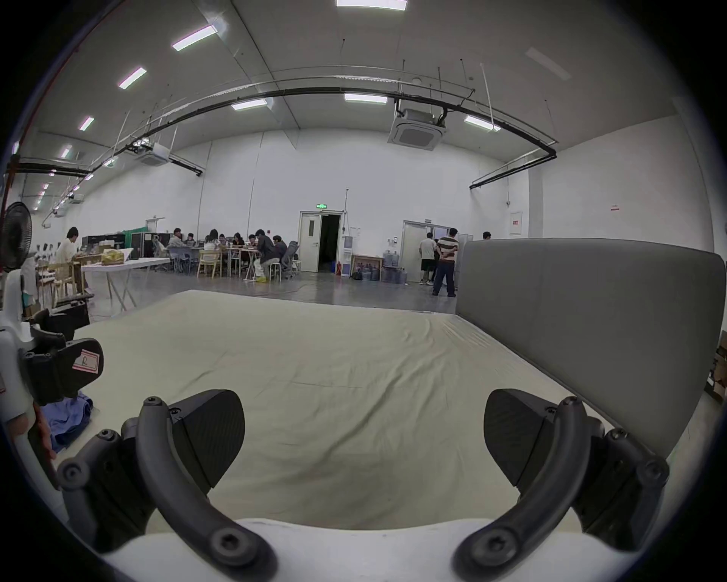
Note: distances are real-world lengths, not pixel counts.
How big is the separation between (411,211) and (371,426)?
7587 millimetres

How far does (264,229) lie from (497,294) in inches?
303.08

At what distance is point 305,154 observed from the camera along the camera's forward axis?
6527 mm

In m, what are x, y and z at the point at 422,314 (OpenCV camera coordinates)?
(0.372, 0.144, 1.329)

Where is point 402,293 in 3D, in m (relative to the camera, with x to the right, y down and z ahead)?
(0.966, 0.046, 5.283)

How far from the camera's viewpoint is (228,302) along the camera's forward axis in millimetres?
1145

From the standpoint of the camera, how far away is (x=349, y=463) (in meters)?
0.294

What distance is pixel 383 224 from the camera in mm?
7179

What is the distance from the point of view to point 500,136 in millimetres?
4974

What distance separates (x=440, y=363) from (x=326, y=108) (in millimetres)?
7552

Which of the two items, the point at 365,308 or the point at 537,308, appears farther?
the point at 365,308

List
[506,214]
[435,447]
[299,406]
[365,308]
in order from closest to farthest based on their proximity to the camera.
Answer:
[435,447] < [299,406] < [365,308] < [506,214]

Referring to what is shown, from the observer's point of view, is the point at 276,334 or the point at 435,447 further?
the point at 276,334

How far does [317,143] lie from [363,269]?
4.929 m

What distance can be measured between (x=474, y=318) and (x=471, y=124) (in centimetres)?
716.6

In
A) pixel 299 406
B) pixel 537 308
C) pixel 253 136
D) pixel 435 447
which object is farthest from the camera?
pixel 253 136

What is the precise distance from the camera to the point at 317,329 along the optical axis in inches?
36.03

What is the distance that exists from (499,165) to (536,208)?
2.497 m

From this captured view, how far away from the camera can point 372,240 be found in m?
7.273

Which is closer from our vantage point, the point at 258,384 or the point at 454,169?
the point at 258,384

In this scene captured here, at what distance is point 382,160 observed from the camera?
22.004 ft

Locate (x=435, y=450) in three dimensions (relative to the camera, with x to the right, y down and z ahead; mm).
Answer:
(138, 306, 326)

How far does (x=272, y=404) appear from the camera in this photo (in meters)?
0.419
